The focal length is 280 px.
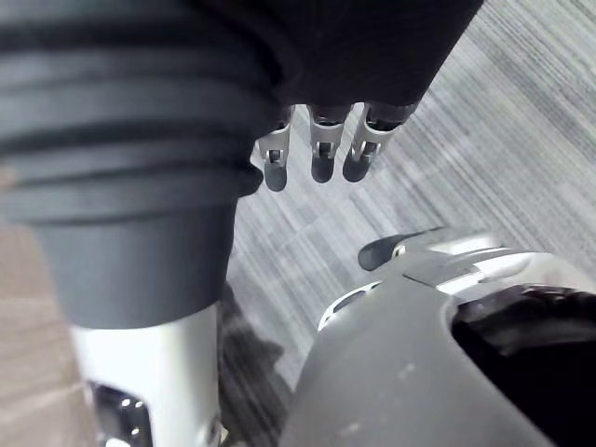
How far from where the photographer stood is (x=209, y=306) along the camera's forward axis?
6.7 cm

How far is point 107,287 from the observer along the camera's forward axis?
5.2 centimetres

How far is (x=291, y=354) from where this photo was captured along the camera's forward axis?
2.053ft

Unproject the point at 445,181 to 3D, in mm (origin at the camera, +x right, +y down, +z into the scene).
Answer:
(299, -103, 546)

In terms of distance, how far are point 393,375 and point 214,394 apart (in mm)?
70

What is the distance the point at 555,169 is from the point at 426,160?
0.694 ft

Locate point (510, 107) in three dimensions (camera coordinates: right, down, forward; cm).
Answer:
(40.6, -23.5, 51.7)

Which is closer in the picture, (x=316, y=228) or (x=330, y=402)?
(x=330, y=402)

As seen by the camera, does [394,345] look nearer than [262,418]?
Yes

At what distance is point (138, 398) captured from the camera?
0.192 feet

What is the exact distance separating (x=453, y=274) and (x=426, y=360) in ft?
0.24

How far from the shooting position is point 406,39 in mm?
68

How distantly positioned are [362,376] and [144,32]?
0.12 meters

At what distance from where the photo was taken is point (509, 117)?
517mm

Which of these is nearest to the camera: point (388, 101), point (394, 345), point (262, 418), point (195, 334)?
point (195, 334)

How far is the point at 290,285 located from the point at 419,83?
0.57 metres

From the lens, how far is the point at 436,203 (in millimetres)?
549

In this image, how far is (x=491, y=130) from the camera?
52.6 cm

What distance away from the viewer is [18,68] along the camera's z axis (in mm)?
39

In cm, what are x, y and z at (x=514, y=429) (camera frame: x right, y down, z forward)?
(6.1, 5.4, 7.6)

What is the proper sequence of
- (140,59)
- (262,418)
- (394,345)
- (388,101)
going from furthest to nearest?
(262,418), (394,345), (388,101), (140,59)

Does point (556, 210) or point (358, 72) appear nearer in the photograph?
point (358, 72)

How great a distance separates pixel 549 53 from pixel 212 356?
74.7cm
